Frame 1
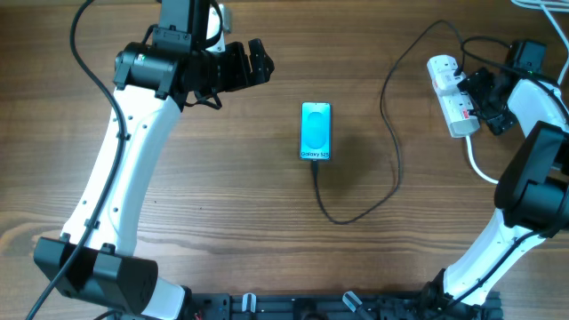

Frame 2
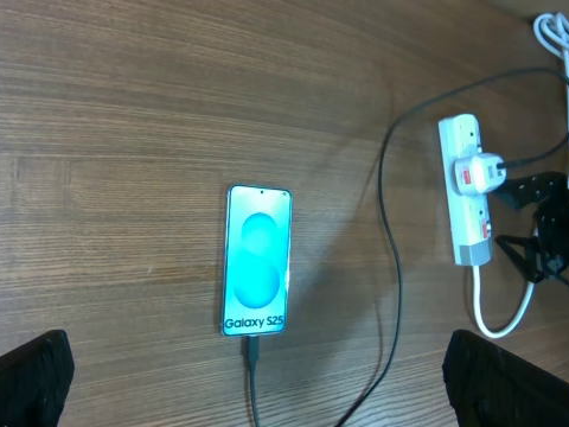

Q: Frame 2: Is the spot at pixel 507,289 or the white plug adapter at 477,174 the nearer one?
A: white plug adapter at 477,174
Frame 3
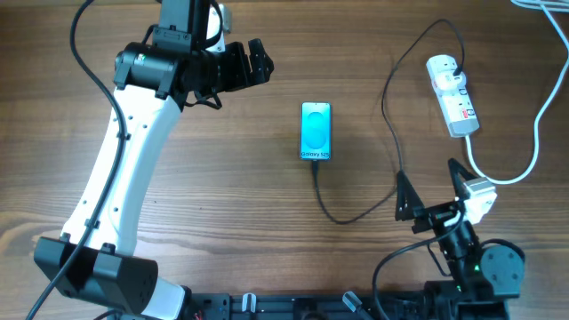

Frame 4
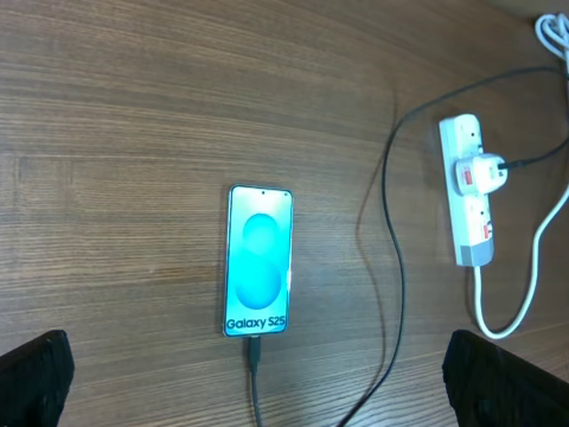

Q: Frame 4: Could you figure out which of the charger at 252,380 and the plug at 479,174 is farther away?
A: plug
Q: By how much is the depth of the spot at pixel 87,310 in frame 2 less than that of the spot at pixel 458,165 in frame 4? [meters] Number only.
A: 0.202
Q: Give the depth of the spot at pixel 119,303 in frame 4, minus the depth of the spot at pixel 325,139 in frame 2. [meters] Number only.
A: -0.119
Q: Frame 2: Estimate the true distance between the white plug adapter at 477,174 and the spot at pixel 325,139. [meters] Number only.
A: 0.204
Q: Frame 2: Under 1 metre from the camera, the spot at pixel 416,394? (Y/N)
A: Y
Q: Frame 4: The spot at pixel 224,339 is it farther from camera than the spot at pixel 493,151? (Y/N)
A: N
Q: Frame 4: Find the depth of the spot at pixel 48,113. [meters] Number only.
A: 0.295
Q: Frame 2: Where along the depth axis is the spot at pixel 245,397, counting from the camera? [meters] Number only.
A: 0.380
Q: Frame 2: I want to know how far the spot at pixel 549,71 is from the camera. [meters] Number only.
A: 0.693
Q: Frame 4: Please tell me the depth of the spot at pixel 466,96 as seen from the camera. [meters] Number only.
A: 0.573
